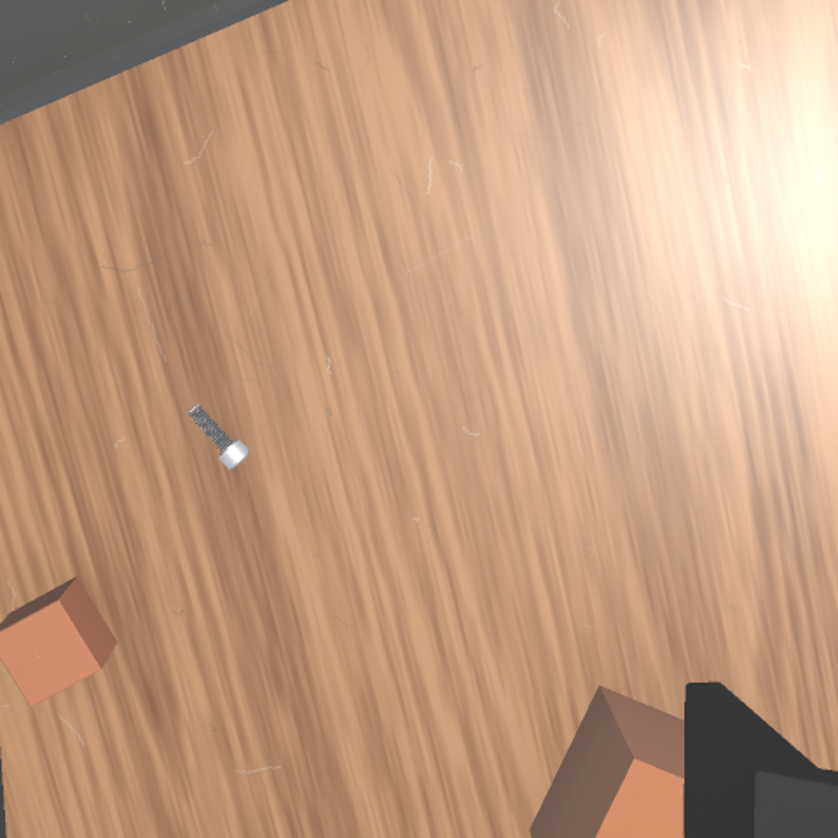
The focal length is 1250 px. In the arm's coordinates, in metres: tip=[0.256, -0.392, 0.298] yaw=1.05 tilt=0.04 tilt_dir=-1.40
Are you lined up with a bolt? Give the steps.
Bolt: at (219, 437)
Where the gripper would land: (362, 390)
Offset right in the image ≈ -0.048 m
Offset up in the image ≈ -0.013 m
Image right, in the arm's axes = (cos(yaw), sin(yaw)) = (cos(1.05), sin(1.05)) = (0.498, 0.867)
Image up, in the arm's axes = (-sin(yaw), cos(yaw)) = (-0.867, 0.498)
Move = offset right × image right + offset up × image up = -0.048 × (0.498, 0.867) + (-0.013) × (-0.867, 0.498) = (-0.013, -0.048) m
New position = tip + move = (0.256, -0.392) + (-0.013, -0.048) = (0.243, -0.440) m
Distance to move = √((-0.013)² + (-0.048)²) = 0.050 m
Lined up (within 0.02 m)? 0.050 ≥ 0.02, so no
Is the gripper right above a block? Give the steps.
Block: at (53, 641)
Where the gripper would land: (362, 390)
Offset right in the image ≈ -0.101 m
Offset up in the image ≈ -0.074 m
Image right, in the arm's axes = (cos(yaw), sin(yaw)) = (cos(1.05), sin(1.05)) = (0.498, 0.867)
Image up, in the arm's axes = (-sin(yaw), cos(yaw)) = (-0.867, 0.498)
Move = offset right × image right + offset up × image up = -0.101 × (0.498, 0.867) + (-0.074) × (-0.867, 0.498) = (0.014, -0.124) m
New position = tip + move = (0.256, -0.392) + (0.014, -0.124) = (0.270, -0.516) m
Distance to move = √(0.014² + (-0.124)²) = 0.125 m
Lined up (within 0.02 m)? 0.125 ≥ 0.02, so no
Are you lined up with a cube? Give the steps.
Cube: at (618, 776)
Where the gripper would land: (362, 390)
Offset right in the image ≈ 0.073 m
Offset up in the image ≈ -0.111 m
Image right, in the arm's axes = (cos(yaw), sin(yaw)) = (cos(1.05), sin(1.05)) = (0.498, 0.867)
Image up, in the arm's axes = (-sin(yaw), cos(yaw)) = (-0.867, 0.498)
Move = offset right × image right + offset up × image up = 0.073 × (0.498, 0.867) + (-0.111) × (-0.867, 0.498) = (0.133, 0.008) m
New position = tip + move = (0.256, -0.392) + (0.133, 0.008) = (0.389, -0.384) m
Distance to move = √(0.133² + 0.008²) = 0.133 m
Lined up (within 0.02 m)? 0.133 ≥ 0.02, so no
